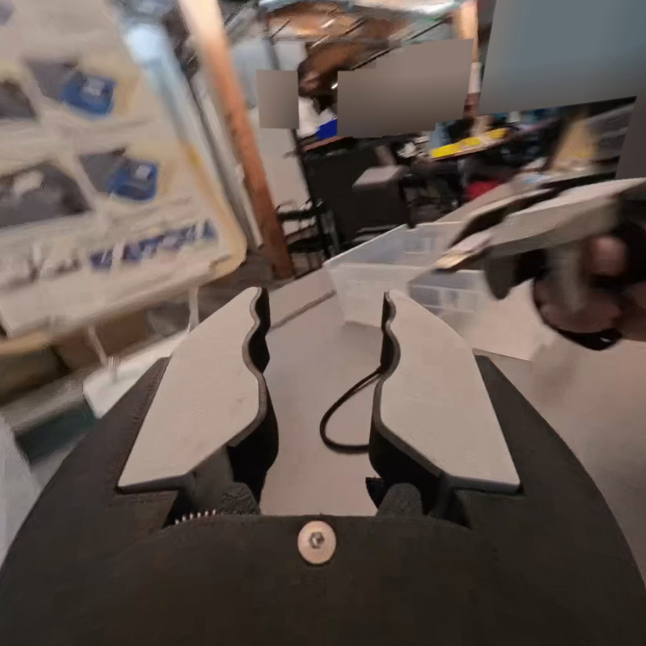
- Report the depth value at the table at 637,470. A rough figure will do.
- About 22 centimetres.
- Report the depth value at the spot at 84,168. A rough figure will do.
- About 42 centimetres.
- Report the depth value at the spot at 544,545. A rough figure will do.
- About 5 centimetres.
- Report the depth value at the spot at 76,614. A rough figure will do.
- About 4 centimetres.
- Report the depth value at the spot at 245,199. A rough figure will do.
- About 482 centimetres.
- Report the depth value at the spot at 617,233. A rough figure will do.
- About 16 centimetres.
